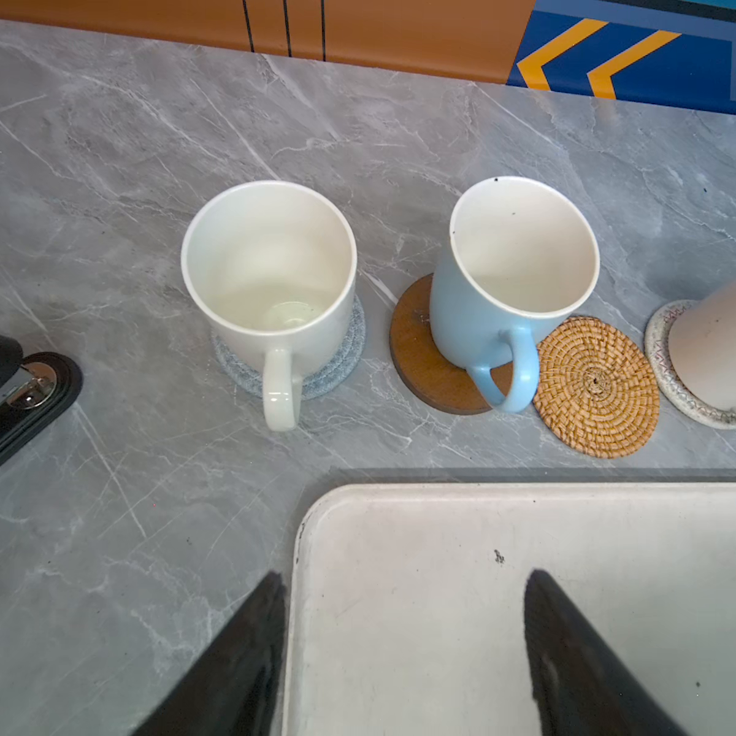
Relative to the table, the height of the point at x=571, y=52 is 2.0 cm.
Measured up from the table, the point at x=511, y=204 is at 10.1 cm.
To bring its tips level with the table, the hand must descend 17.8 cm.
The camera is 28.4 cm above the table.
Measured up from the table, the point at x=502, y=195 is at 10.6 cm.
